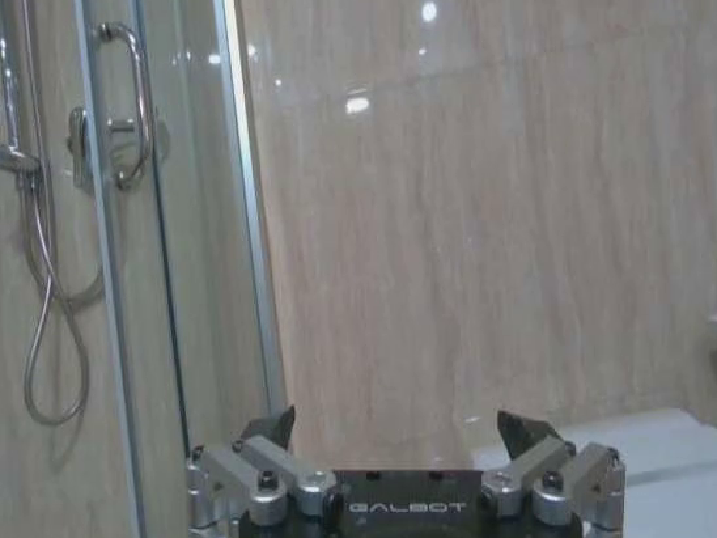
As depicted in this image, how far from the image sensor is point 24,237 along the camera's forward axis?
3.309 feet

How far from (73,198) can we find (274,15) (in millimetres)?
549

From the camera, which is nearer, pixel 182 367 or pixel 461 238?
pixel 182 367

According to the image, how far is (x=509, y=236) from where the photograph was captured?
93.6 cm

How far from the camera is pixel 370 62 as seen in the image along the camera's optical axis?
977 mm

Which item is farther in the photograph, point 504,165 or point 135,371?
point 504,165

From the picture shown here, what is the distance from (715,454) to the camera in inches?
22.40

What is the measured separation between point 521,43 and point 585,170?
262 millimetres

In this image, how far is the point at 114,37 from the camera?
0.568 m

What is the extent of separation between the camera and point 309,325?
0.957m

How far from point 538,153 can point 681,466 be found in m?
0.553

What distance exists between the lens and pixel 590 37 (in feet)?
3.147

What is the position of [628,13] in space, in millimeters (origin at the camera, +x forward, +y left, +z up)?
(958, -622, 442)

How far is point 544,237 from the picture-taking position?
3.049ft

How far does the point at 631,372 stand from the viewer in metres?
0.888

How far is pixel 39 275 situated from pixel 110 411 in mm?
279

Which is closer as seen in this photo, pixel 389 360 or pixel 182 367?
pixel 182 367

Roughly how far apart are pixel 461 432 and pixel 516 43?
67.2 cm

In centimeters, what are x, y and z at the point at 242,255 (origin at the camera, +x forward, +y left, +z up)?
(91.5, 24.6, 2.0)

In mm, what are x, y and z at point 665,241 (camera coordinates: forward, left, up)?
(906, -681, 46)

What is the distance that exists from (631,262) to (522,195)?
26.3 cm
